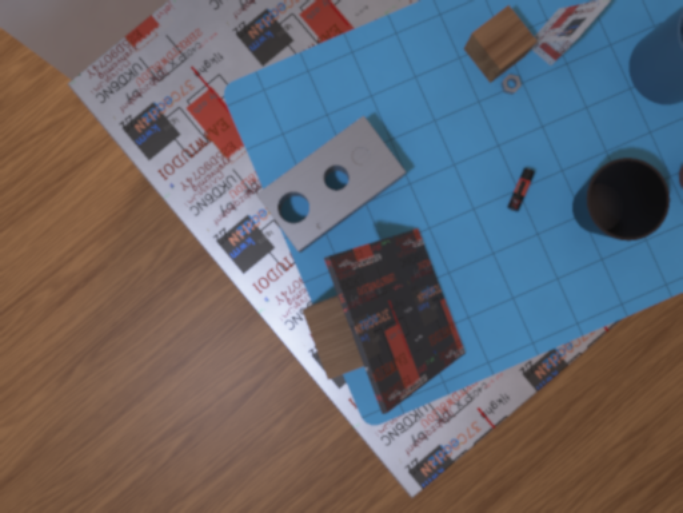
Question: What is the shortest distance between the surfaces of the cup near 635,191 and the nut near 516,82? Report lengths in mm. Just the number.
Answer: 132

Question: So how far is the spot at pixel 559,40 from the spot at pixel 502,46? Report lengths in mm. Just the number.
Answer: 61

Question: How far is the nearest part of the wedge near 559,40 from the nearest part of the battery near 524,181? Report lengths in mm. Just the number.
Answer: 126

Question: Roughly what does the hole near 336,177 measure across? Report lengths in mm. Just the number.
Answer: 29

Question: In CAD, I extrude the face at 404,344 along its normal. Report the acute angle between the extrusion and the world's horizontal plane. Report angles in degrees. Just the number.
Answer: 35

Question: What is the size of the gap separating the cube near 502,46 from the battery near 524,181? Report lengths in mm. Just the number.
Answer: 107

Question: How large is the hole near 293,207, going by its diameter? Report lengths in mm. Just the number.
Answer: 36

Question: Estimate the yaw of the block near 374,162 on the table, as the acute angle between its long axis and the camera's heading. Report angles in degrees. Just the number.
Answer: 55

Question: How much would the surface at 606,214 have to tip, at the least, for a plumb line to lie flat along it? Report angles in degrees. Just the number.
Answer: 90

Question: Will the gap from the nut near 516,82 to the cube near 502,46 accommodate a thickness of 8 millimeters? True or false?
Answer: false

